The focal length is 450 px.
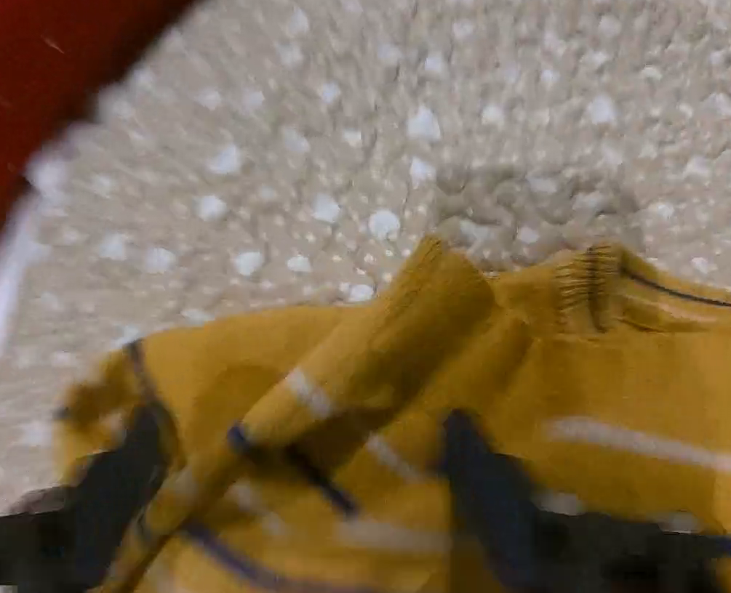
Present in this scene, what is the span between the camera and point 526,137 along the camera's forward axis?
20.8 centimetres

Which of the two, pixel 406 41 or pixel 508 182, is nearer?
pixel 508 182

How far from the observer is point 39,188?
225 millimetres

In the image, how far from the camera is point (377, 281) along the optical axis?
188 millimetres

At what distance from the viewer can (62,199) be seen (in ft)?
0.767

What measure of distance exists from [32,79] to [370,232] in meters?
0.214

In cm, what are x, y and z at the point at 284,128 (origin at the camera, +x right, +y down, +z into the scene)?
(-4.2, -9.0, 22.6)

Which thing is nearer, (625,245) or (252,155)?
(625,245)

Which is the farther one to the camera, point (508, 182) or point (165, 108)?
point (165, 108)

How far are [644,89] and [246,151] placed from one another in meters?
0.240

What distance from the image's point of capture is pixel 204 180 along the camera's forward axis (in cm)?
21.7

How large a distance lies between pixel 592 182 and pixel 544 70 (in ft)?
0.256

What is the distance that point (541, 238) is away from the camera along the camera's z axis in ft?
0.610

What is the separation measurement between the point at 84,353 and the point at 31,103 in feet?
0.504

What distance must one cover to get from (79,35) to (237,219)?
0.159m

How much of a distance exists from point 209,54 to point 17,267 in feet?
0.636

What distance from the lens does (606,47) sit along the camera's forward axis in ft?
0.723

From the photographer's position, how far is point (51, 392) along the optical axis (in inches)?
7.38

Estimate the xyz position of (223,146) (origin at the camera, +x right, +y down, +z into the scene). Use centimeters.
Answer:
(-7.5, -8.2, 22.4)

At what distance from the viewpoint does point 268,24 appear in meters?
0.260

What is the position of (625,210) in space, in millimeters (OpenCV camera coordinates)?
(126, -40, 186)
